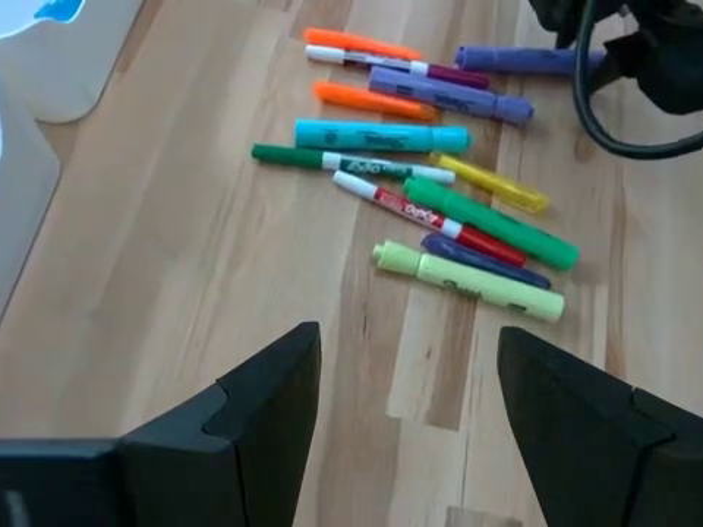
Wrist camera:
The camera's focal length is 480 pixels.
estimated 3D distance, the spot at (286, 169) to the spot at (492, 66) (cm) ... 17.8
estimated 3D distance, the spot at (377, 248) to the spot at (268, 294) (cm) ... 7.3
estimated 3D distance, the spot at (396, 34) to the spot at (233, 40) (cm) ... 12.3
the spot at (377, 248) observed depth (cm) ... 29.8
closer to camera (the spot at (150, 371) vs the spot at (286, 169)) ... spot at (150, 371)
